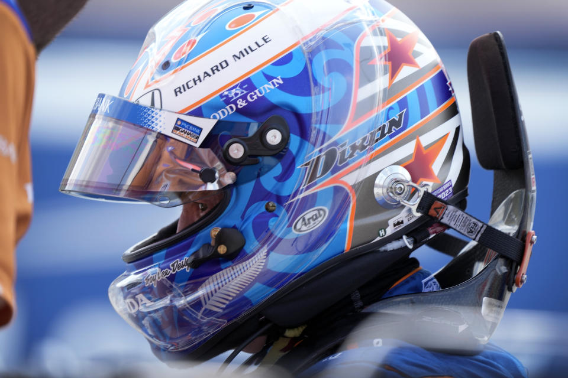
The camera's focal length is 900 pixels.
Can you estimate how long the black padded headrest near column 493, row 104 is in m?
Around 0.135 m.

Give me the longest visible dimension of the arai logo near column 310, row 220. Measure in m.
Around 0.036 m.

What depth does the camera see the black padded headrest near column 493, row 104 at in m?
Around 0.892 m.

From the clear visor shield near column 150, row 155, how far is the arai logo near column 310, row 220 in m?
Around 0.158 m.

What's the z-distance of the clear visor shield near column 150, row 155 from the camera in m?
Around 0.820 m.

